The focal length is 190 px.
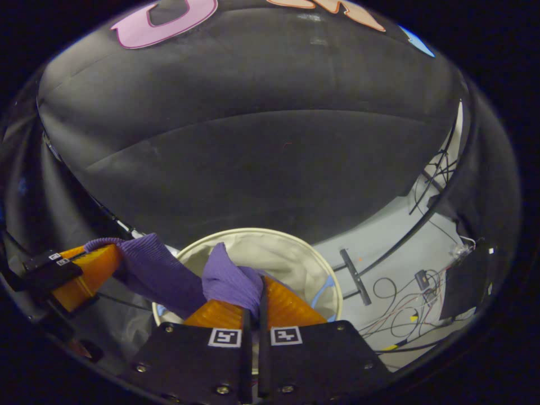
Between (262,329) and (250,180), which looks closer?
(262,329)

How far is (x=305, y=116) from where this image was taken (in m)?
0.351

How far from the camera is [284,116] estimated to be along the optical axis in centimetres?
34.6

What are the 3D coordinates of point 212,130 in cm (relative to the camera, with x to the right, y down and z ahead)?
(-12.1, -18.1, 35.0)

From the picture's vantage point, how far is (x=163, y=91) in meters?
0.256

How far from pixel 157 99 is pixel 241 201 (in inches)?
15.19

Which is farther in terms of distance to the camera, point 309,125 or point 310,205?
point 310,205

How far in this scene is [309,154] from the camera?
16.80 inches

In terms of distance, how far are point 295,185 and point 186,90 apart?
1.275ft

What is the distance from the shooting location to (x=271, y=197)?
525 mm

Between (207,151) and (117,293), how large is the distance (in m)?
0.824

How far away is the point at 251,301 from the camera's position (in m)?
0.097

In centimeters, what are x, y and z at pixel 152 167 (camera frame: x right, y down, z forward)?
(-30.1, -10.6, 38.3)

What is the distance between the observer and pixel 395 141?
0.405 m

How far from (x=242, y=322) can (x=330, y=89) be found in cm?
44.3

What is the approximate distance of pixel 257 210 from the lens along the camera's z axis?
55.8cm

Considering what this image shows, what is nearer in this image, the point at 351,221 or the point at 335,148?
the point at 335,148
